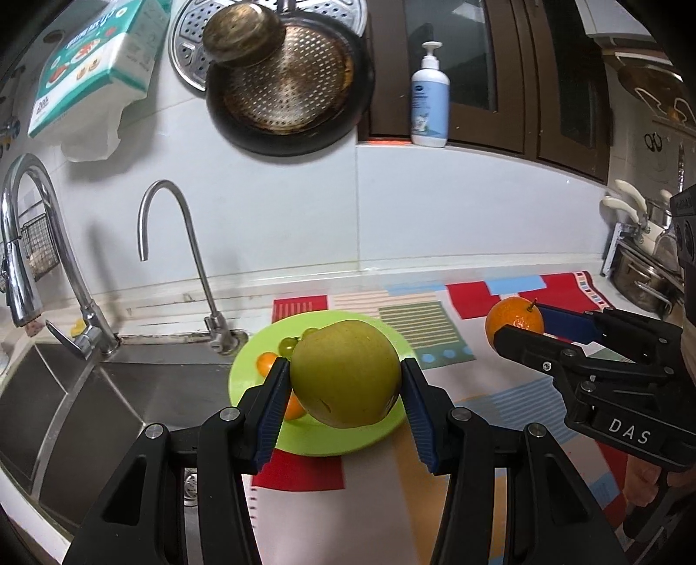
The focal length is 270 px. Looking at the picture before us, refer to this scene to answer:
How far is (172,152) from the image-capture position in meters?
0.30

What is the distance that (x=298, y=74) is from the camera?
0.783 feet

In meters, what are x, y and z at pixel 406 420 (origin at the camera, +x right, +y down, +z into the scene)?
(0.064, 0.130, 0.251)

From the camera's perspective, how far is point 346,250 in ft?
1.40

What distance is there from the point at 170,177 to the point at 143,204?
8.16 inches

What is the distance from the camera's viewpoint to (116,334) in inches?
14.98

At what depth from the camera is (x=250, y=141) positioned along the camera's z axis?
0.30 meters

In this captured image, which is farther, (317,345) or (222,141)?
(222,141)

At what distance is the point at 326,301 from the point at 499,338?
316mm

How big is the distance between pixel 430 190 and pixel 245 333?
0.37 metres

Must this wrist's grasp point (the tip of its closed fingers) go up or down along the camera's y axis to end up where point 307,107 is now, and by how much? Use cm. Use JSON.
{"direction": "up", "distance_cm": 26.6}

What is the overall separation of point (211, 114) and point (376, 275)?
36.0 cm

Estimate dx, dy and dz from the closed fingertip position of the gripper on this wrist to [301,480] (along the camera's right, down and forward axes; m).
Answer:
(-0.039, 0.132, 0.066)

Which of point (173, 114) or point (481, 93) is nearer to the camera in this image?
point (173, 114)

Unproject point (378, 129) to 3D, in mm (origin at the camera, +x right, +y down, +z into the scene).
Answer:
(57, -280, 386)

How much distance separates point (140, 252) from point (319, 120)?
10.01 inches

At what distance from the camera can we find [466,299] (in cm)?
42.5

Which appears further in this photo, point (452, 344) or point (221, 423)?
point (452, 344)

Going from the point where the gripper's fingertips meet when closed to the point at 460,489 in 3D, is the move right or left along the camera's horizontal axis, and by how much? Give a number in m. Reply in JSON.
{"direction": "right", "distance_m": 0.028}

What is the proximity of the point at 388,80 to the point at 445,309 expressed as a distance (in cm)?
40.2

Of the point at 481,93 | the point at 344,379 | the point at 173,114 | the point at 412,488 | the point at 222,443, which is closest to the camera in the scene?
the point at 222,443

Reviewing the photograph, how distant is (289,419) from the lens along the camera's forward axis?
0.24m

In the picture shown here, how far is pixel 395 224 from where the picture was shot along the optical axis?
0.41 metres

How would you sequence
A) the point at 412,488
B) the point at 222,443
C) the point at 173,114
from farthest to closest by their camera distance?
the point at 173,114, the point at 412,488, the point at 222,443

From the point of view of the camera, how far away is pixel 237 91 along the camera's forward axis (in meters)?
0.24

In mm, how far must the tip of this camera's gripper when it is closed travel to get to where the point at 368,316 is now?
249

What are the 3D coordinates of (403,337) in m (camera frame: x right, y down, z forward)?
(0.082, 0.059, 0.364)
